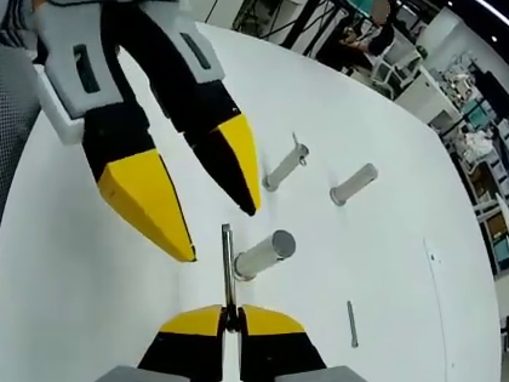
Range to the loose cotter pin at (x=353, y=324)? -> 23.2 cm
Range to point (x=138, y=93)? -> 25.8 cm
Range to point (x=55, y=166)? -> 17.4 cm
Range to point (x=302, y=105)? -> 39.7 cm
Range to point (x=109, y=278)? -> 15.8 cm
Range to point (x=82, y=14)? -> 7.2 cm
